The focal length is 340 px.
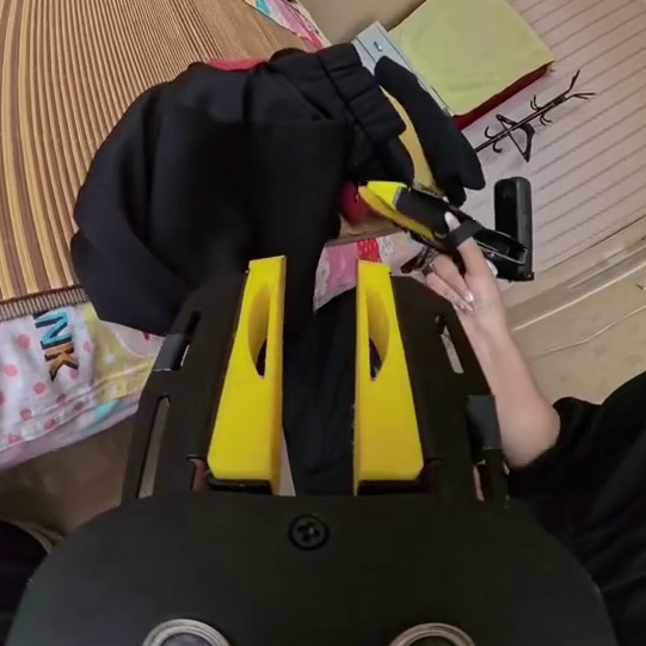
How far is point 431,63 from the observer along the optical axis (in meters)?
1.924

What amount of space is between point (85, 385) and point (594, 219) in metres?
3.093

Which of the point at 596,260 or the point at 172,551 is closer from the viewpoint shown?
the point at 172,551

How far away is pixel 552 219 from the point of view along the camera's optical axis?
222.6 cm

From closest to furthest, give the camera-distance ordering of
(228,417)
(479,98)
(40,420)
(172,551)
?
(172,551)
(228,417)
(40,420)
(479,98)

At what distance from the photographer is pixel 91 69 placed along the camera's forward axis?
10.39 inches

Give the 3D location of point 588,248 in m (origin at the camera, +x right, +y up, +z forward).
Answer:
(2.154, 0.520, 2.180)

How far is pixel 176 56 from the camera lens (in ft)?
1.347

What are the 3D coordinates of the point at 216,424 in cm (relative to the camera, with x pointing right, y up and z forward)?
(-2.4, -2.3, 7.3)

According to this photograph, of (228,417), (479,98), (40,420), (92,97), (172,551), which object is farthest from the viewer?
(479,98)

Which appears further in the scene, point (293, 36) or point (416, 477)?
point (293, 36)

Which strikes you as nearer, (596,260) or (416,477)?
(416,477)

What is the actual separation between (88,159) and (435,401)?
341 millimetres

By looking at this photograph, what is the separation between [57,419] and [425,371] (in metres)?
0.266

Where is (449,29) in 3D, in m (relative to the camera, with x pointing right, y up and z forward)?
(0.956, 2.122, 1.753)

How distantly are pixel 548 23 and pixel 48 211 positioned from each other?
10.876 feet

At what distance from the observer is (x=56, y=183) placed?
21.3 centimetres

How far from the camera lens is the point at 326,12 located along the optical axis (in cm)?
162.5

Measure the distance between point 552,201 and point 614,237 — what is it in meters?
0.635

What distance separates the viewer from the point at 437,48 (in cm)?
185.5

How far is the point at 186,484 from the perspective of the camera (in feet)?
0.204

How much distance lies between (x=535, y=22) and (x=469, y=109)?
1.098 m

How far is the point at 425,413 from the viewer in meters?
0.076
